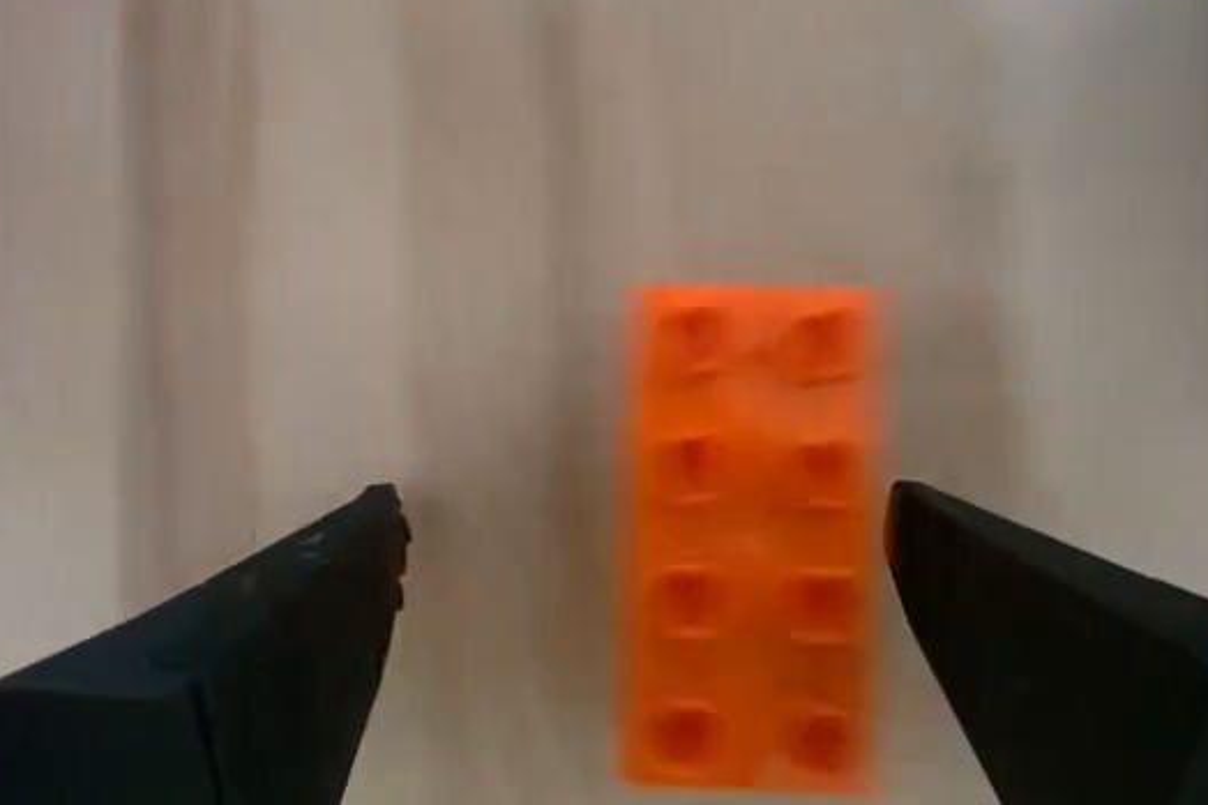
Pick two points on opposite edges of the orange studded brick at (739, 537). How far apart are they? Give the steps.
Actual size ≈ 3.1 cm
Edge pixels: (627, 534), (873, 541)
Size in pixels = √((873 − 627)² + (541 − 534)²) = 246 px
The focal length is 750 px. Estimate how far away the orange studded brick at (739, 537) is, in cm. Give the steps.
Distance = focal length × actual size ÷ size in pixels = 750 × 3.1 ÷ 246 = 9.5 cm
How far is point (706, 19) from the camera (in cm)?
12.2
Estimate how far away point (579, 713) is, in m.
0.112
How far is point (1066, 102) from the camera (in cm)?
11.9
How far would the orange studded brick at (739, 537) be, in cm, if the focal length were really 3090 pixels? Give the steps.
Distance = focal length × actual size ÷ size in pixels = 3090 × 3.1 ÷ 246 = 38.9 cm
